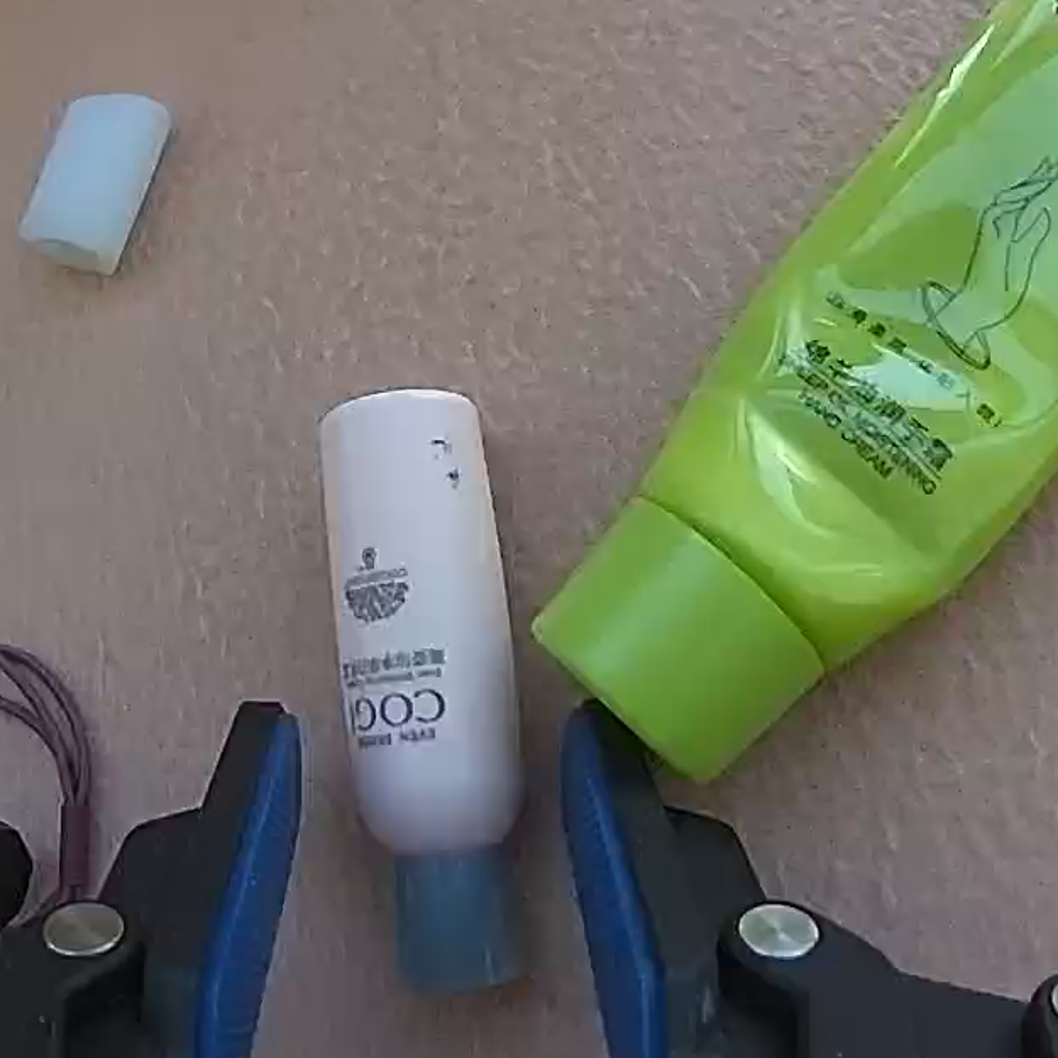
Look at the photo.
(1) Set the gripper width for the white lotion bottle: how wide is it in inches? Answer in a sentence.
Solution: The width across the white lotion bottle works out to 0.8 inches.
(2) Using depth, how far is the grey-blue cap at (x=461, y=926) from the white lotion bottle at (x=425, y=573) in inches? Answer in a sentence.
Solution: The estimated distance from the white lotion bottle to the grey-blue cap is 1.6 inches.
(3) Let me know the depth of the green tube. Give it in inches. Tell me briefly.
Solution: The green tube is at a depth of 4.3 inches.
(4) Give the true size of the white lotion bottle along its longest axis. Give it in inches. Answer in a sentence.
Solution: End to end, the white lotion bottle spans about 2.8 inches.
